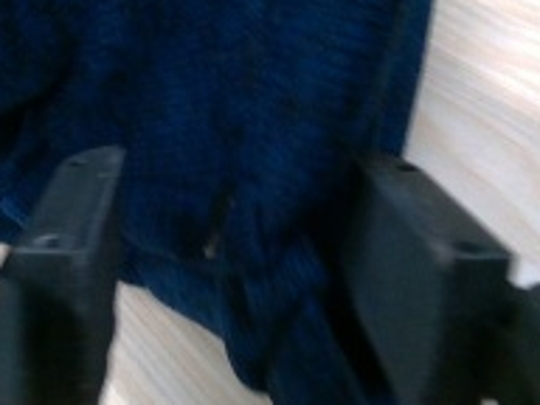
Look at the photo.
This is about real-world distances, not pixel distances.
How far is the spot at (296, 302) to the spot at (406, 153)?
Answer: I'd say 0.107 meters.
Need depth of the spot at (18, 99) from the camera.
Answer: Approximately 0.151 meters.
What's the depth of the spot at (296, 302) in this frame?
Answer: Close to 0.104 meters.
Looking at this photo, what's the depth of the spot at (406, 153)?
Answer: Close to 0.198 meters.
distance camera the spot at (153, 274)
Answer: The camera is 0.164 meters from the spot at (153, 274).
Tell me the distance from the camera to the spot at (468, 383).
Answer: That's 0.080 meters.
